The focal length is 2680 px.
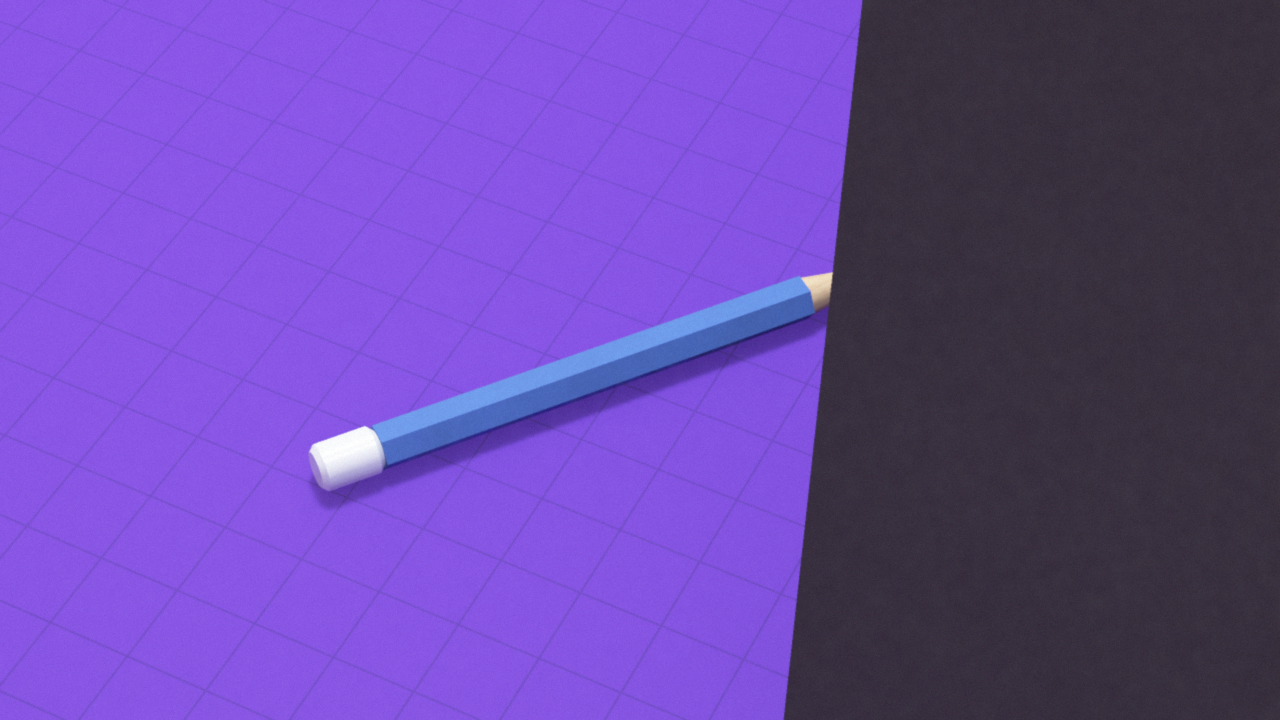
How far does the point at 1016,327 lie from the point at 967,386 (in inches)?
0.51

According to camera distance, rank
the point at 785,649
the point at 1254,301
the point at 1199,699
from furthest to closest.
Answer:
the point at 785,649, the point at 1199,699, the point at 1254,301

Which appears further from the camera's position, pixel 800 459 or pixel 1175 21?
pixel 800 459

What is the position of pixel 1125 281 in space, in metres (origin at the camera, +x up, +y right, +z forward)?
(0.009, 0.053, 0.291)

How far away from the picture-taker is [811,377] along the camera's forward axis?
0.47 metres

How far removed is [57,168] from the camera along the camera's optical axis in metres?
0.50

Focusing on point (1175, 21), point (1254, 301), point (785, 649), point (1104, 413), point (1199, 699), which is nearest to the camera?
point (1175, 21)

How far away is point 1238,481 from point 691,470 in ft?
0.53

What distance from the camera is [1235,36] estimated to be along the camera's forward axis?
0.861ft

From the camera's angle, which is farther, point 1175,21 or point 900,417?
point 900,417

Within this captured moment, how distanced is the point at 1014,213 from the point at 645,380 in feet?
0.60

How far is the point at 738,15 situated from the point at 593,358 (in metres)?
0.10

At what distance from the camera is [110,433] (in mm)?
457

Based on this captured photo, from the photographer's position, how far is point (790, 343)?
47.5 centimetres

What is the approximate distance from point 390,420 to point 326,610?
0.04m

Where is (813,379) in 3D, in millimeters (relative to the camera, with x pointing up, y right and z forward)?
(-3, 30, 469)

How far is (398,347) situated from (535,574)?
0.06 meters

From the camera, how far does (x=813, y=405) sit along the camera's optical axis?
465 millimetres

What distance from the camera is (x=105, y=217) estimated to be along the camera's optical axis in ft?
1.61

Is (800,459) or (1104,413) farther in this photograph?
(800,459)

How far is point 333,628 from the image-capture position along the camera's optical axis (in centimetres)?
43.1

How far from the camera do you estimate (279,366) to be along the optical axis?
0.47 metres

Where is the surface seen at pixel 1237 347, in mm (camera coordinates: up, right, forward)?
(1, 65, 291)
